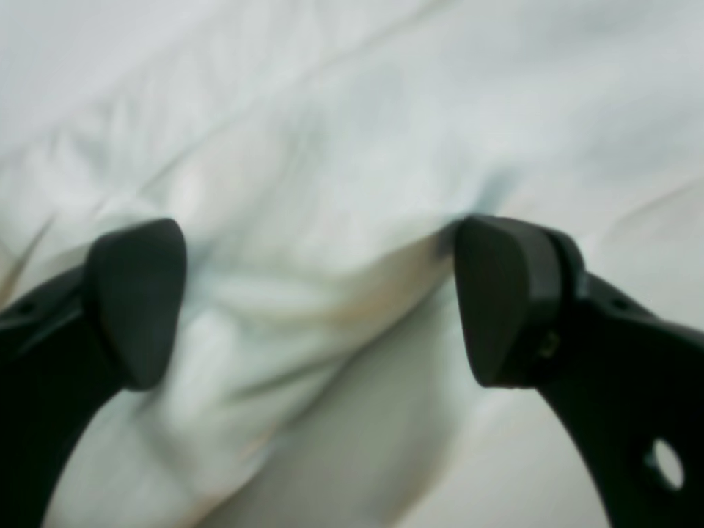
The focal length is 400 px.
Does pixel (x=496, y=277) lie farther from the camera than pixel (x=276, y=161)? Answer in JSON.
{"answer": false}

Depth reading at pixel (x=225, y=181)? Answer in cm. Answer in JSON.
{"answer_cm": 13}

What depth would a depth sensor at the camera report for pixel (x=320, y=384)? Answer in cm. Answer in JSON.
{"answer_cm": 14}

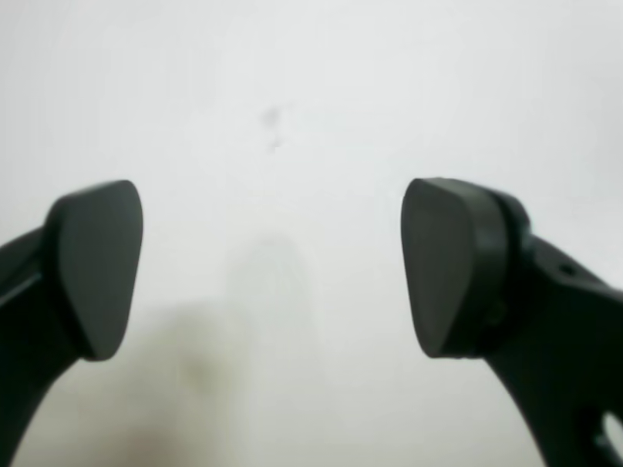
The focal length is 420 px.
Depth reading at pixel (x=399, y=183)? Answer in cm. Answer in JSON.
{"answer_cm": 19}

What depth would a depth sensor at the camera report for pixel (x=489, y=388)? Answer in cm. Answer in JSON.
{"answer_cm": 17}

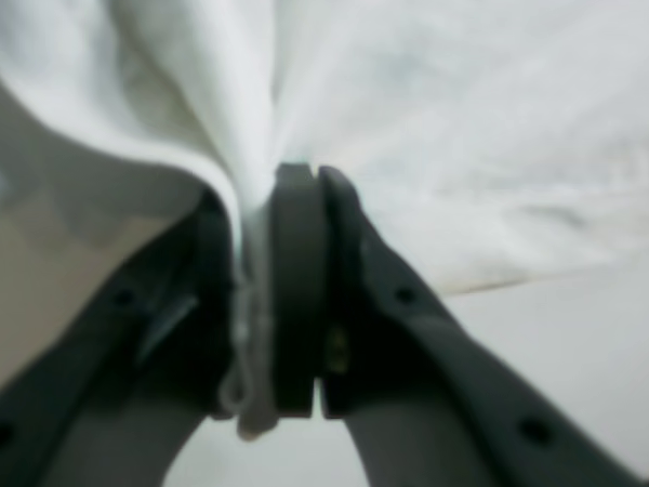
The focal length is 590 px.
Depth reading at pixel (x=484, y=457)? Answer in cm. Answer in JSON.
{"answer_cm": 6}

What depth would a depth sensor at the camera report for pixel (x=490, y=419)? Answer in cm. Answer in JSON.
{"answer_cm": 7}

